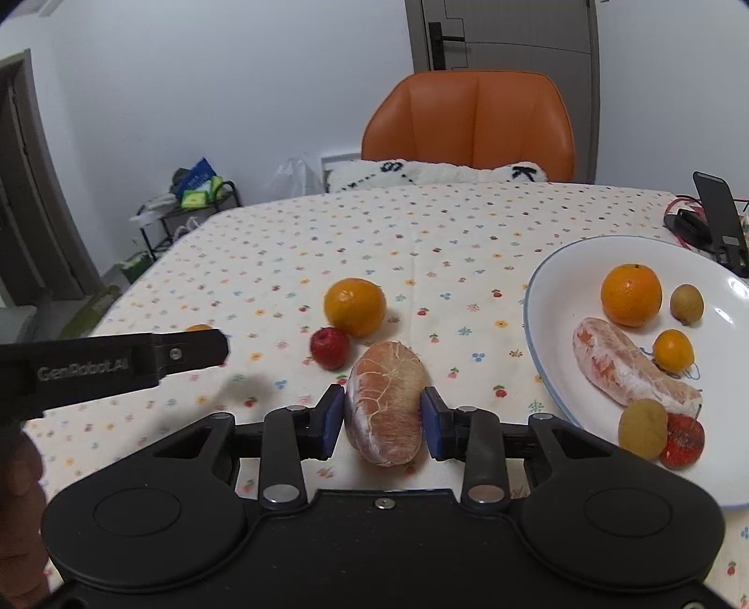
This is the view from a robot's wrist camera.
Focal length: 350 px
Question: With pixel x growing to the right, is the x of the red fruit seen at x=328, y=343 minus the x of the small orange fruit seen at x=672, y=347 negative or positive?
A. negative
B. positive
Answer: A

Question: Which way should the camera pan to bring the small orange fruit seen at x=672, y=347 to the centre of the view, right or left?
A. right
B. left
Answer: A

